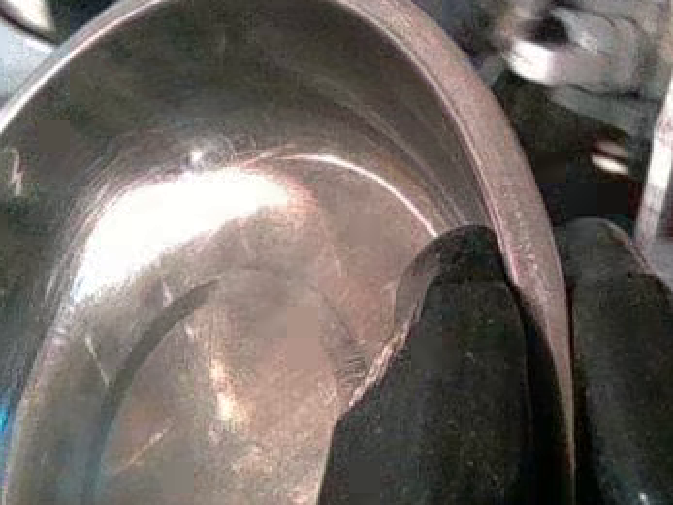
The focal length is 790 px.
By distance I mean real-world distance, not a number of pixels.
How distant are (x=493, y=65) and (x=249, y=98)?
21.06 inches

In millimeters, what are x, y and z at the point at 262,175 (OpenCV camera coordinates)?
(-15, -16, 162)

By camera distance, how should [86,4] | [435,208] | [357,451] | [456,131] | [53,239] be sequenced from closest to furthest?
[357,451] → [456,131] → [435,208] → [53,239] → [86,4]

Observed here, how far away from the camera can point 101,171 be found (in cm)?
18.0

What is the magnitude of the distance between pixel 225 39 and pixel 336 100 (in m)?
0.024

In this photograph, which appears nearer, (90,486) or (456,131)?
(456,131)

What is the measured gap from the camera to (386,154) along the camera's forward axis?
137mm

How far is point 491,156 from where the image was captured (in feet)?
0.282

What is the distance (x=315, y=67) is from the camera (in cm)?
13.6

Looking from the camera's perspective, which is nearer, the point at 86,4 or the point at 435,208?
the point at 435,208

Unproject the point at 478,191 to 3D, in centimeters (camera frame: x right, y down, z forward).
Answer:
(1.6, -0.7, 8.9)

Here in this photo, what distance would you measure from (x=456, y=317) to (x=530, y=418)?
0.012 m

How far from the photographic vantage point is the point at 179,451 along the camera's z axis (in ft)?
0.532

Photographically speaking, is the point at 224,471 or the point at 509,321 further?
the point at 224,471

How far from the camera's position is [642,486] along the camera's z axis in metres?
0.058

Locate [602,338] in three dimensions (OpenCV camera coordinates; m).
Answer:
(0.024, 0.008, 0.069)

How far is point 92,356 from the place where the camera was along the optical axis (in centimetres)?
18.4

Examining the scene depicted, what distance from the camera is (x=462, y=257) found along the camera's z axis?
0.272 feet

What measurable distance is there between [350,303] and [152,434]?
0.056 meters

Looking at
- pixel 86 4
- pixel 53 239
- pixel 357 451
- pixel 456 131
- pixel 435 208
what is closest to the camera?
pixel 357 451

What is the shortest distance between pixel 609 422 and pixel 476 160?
0.035m

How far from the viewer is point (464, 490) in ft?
0.190
